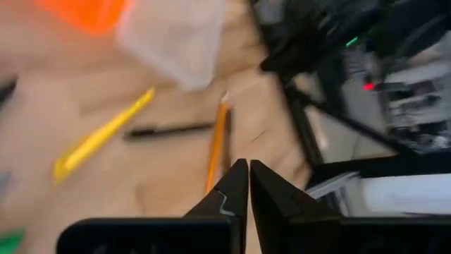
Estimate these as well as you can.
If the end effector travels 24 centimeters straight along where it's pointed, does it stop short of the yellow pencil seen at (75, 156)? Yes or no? No
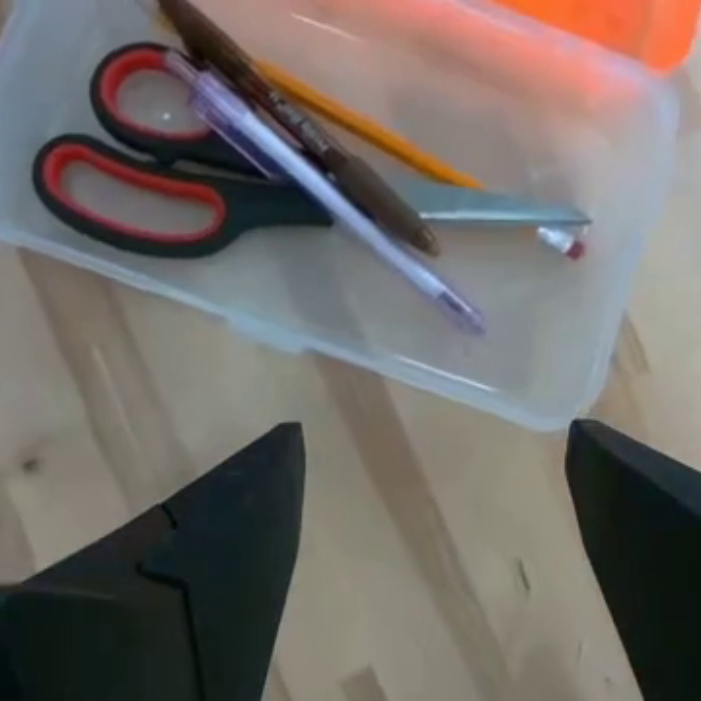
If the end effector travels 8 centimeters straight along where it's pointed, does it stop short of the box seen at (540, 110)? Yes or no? Yes
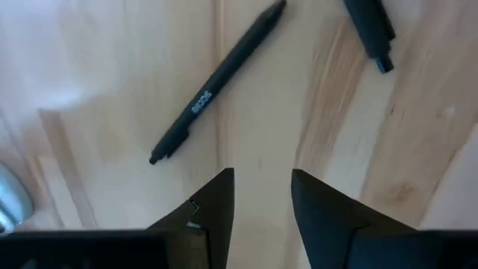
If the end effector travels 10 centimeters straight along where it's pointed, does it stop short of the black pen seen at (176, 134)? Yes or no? No
